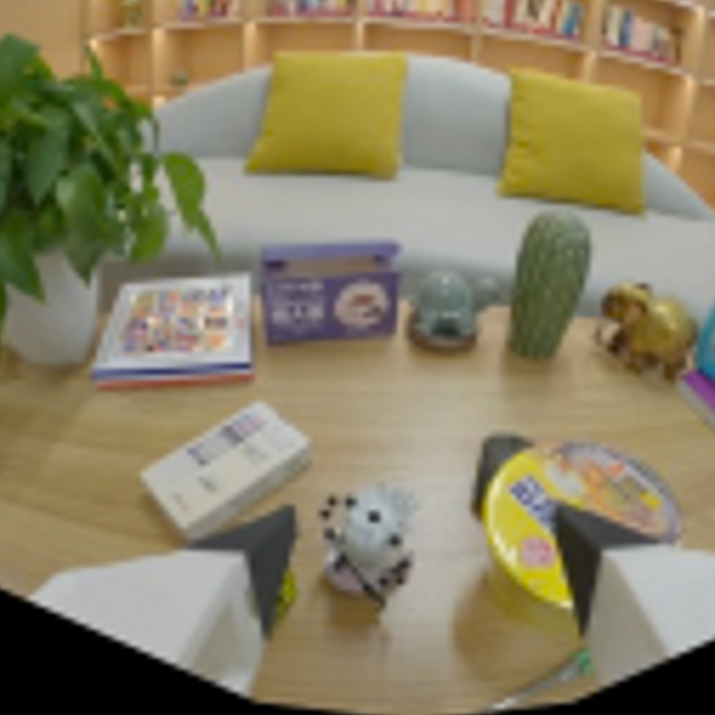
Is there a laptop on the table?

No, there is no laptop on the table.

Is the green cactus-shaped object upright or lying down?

Standing upright

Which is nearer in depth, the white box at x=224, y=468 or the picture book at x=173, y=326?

the white box

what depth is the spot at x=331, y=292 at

approx. 0.564 m

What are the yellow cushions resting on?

The yellow cushions are resting on the pale grey sofa.

